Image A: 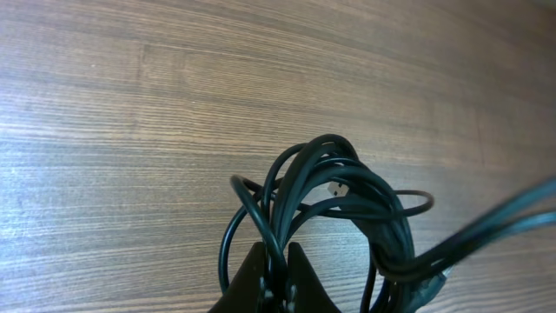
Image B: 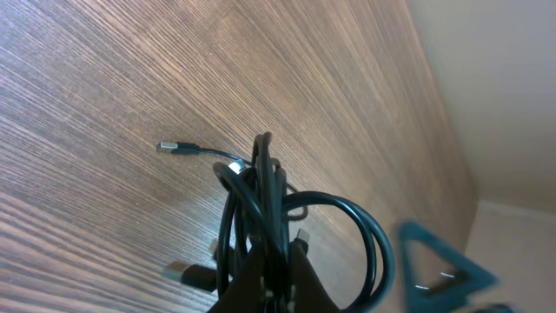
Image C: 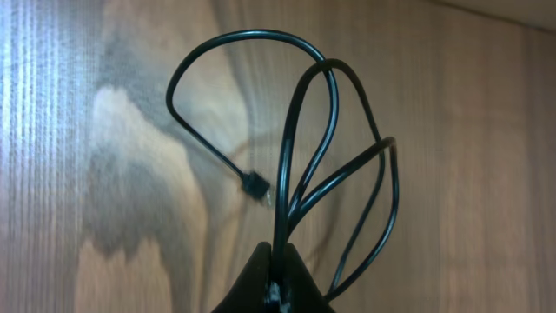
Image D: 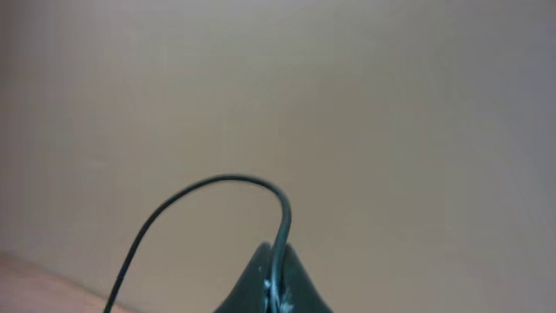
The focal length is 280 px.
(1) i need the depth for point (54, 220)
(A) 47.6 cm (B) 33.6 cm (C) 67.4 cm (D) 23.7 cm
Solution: (A)
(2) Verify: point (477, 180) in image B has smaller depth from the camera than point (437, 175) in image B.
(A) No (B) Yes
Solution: (A)
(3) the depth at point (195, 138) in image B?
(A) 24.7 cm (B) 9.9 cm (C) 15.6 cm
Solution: (A)
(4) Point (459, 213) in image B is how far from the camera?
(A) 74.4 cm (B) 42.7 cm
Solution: (A)
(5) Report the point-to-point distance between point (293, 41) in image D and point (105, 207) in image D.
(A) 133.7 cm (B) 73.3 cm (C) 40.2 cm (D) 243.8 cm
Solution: (C)
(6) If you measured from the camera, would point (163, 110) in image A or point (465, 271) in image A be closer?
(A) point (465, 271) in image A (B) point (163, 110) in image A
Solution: (B)
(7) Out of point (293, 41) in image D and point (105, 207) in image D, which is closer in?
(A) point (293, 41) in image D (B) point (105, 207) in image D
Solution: (A)
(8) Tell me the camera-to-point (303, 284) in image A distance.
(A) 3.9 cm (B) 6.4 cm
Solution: (B)
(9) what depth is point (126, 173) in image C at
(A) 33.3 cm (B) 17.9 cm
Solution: (B)
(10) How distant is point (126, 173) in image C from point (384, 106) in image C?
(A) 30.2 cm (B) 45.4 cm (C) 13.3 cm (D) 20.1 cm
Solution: (D)
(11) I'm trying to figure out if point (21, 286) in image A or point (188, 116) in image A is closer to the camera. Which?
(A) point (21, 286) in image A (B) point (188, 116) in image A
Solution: (A)
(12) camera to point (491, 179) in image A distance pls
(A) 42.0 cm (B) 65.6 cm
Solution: (A)
